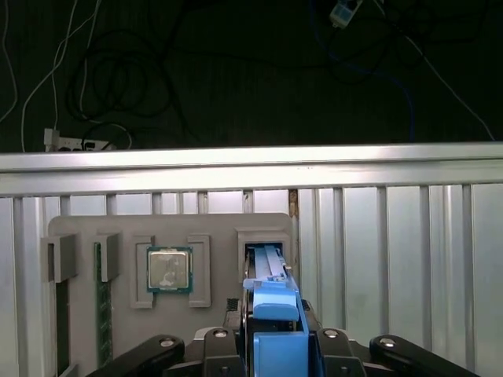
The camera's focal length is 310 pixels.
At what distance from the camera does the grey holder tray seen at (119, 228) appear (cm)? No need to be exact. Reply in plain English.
The distance between the lens and the grey holder tray seen at (119, 228) is 26 cm.
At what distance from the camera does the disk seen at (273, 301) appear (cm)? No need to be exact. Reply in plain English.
The distance between the lens and the disk seen at (273, 301) is 13 cm.
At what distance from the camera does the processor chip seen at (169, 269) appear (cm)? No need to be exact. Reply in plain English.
The distance between the lens and the processor chip seen at (169, 269) is 25 cm.
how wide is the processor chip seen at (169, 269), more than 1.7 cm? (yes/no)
Yes
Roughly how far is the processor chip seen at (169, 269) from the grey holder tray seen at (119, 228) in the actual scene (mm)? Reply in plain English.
Straight-line distance, the processor chip seen at (169, 269) to the grey holder tray seen at (119, 228): 56 mm.
